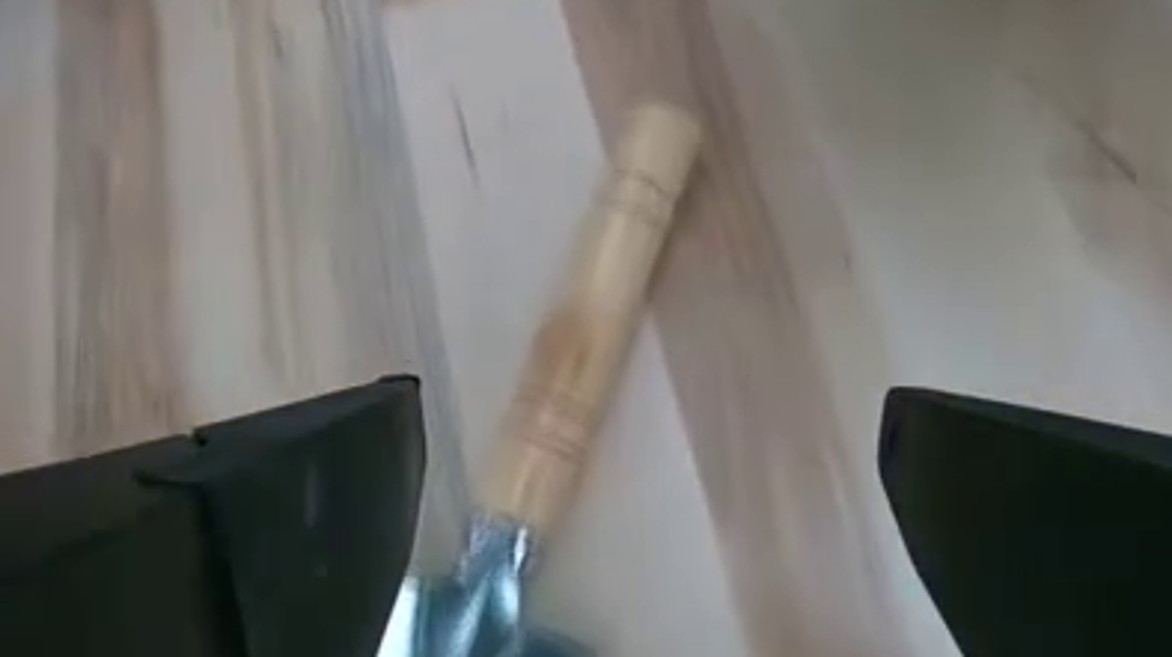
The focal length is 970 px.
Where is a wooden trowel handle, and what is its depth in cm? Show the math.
Position in the image: (581, 343)
Edge pixels: (513, 520), (671, 109)
Size in pixels = √((671 - 513)² + (520 - 109)²) = 440 px
True size ≈ 9.3 cm
Depth = focal length × true size / size in pixels = 970 × 9.3 / 440 = 20.5 cm
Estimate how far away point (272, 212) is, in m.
0.23
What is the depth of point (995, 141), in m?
0.21
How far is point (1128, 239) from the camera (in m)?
0.20
